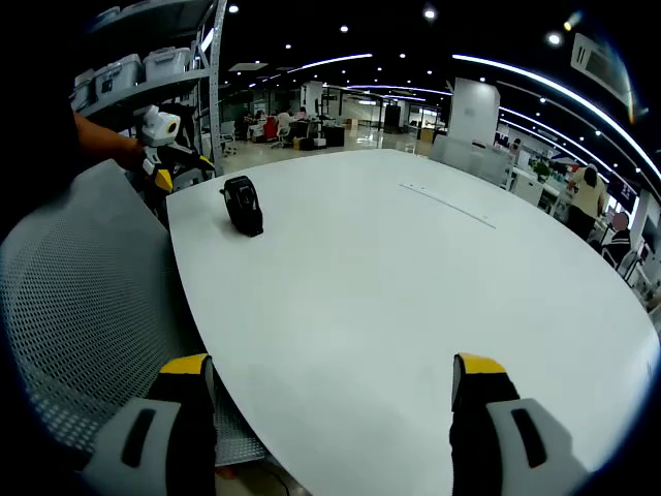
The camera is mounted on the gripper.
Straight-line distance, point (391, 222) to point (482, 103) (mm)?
6136 millimeters
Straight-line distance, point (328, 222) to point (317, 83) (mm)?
6625 millimeters
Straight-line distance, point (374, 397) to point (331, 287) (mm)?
139 millimeters
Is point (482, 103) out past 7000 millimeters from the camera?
no
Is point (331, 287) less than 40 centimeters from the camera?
yes
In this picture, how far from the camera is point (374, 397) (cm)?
15.7 centimeters
